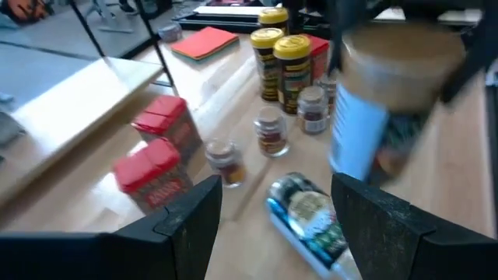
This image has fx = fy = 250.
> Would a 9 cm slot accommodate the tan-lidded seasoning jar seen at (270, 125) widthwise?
Yes.
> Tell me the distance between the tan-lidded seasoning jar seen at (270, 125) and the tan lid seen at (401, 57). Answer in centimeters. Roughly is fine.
19
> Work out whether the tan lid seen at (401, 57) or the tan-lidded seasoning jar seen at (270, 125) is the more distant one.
tan-lidded seasoning jar
